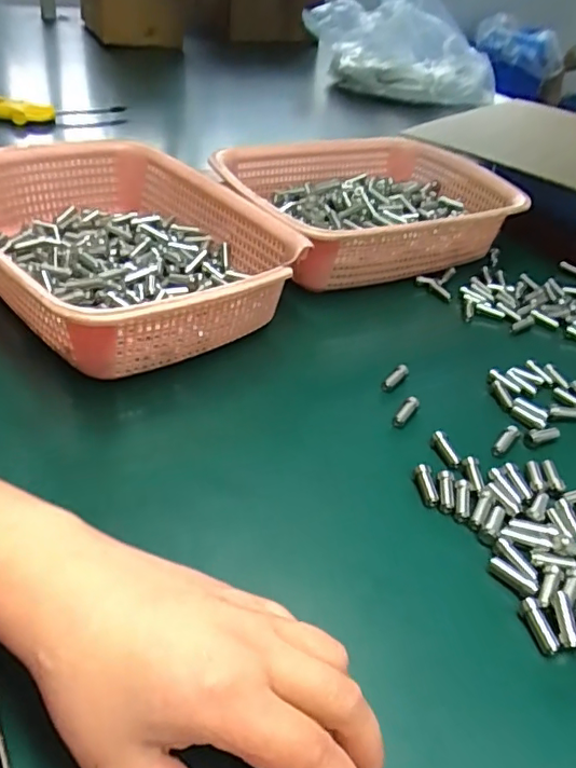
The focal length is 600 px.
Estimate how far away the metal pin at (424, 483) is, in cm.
37.6
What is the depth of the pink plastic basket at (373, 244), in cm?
63.8
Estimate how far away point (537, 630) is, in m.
0.304
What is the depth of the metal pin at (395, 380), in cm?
46.1
